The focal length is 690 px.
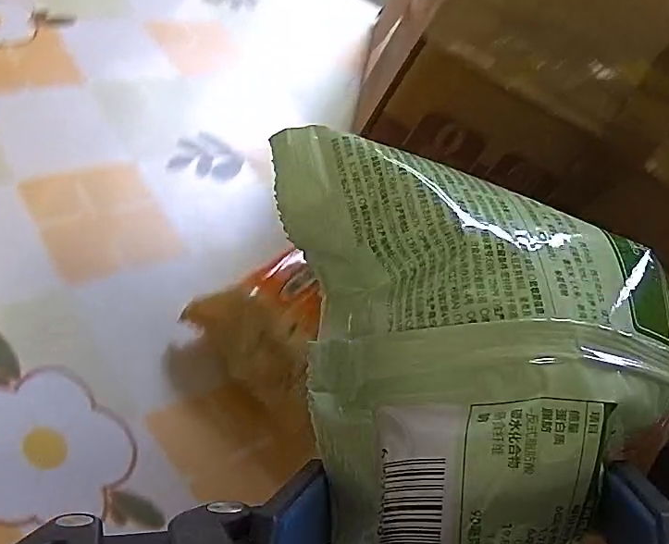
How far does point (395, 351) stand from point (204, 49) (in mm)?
260

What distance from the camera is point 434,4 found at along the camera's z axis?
0.284 m

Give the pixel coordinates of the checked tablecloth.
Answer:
(17, 131)

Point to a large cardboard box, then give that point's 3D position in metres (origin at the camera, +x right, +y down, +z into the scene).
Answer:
(664, 57), at (0.138, -0.095, 0.263)

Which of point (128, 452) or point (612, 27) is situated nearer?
point (128, 452)

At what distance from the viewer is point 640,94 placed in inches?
10.89

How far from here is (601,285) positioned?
0.131m

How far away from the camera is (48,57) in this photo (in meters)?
0.279

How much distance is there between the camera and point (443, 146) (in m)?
0.312

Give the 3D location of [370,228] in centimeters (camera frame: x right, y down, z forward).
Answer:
(0.7, -0.8, 12.7)

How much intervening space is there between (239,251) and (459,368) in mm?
148

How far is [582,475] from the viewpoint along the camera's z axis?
0.120 m

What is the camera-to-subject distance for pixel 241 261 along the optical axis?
9.87 inches

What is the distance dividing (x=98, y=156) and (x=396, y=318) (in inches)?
6.83

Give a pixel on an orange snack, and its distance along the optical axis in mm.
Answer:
(257, 335), 198 mm

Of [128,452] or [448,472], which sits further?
[128,452]

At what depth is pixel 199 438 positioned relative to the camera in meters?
0.195

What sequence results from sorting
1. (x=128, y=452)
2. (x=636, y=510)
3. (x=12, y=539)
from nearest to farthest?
(x=636, y=510) < (x=12, y=539) < (x=128, y=452)

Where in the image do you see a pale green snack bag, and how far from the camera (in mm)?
(479, 326), 120 mm

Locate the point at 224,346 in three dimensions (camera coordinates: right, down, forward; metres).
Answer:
(-0.035, 0.023, 0.213)

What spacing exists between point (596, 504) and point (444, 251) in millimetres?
58
